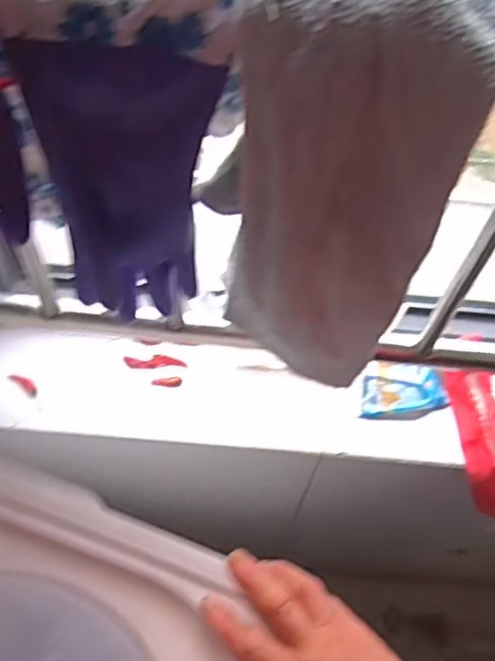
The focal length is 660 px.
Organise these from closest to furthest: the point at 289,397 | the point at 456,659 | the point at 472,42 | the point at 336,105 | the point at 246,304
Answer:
the point at 472,42, the point at 336,105, the point at 246,304, the point at 289,397, the point at 456,659

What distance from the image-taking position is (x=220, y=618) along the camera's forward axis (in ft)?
1.379

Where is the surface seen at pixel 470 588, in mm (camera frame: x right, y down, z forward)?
(456, 527, 1306)

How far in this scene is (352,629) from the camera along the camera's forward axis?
0.423 meters

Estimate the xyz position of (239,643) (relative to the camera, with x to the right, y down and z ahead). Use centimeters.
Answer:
(-0.5, 20.1, 40.7)

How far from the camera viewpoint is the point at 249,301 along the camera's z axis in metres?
0.527

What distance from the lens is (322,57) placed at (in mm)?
361

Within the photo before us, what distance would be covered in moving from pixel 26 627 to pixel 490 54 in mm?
433

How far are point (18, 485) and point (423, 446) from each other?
473mm

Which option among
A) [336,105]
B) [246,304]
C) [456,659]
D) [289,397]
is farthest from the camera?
[456,659]

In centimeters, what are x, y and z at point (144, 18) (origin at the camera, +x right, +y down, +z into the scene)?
(-5.3, -16.1, 36.0)

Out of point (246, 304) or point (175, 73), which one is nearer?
point (175, 73)

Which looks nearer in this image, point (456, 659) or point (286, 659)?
point (286, 659)

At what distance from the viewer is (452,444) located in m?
0.754

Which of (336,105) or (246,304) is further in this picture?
(246,304)

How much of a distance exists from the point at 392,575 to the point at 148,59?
3.909 feet

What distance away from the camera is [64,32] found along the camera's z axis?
0.366 m

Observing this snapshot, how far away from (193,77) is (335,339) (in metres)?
0.236

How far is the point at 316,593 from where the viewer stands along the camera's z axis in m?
0.435

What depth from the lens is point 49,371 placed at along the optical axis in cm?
76.9

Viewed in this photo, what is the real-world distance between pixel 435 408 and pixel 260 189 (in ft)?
1.424

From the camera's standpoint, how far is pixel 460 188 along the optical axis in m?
0.876

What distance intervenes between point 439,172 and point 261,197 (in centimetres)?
11.1
